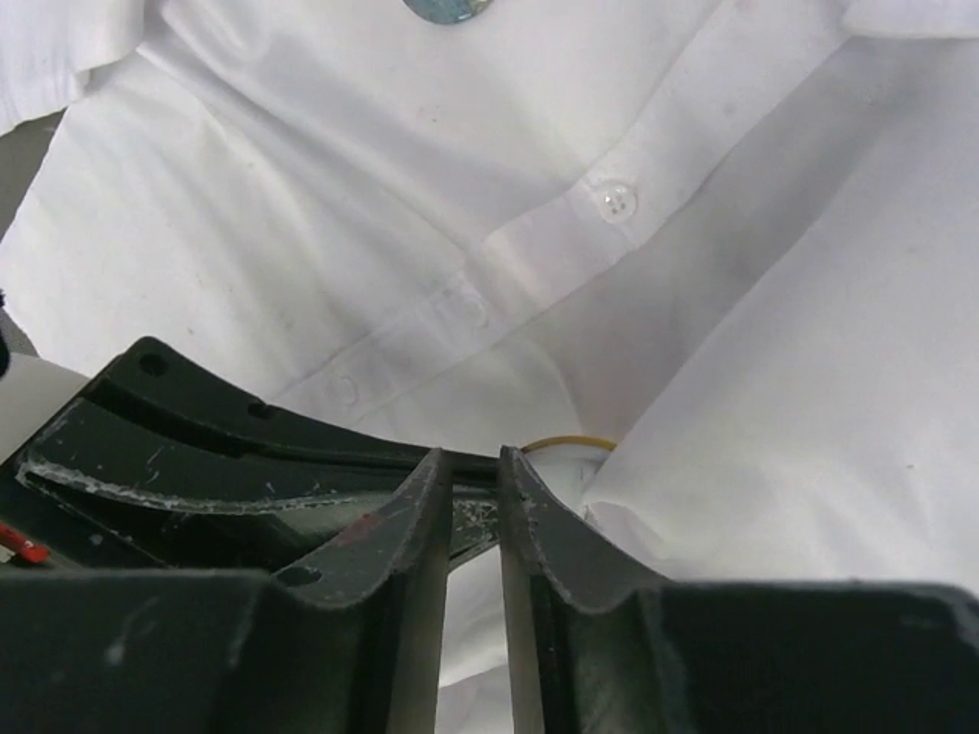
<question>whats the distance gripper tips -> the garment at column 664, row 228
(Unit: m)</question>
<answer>approx. 0.085 metres</answer>
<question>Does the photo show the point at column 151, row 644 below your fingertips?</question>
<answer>yes</answer>
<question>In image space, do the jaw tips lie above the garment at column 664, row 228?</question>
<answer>no</answer>
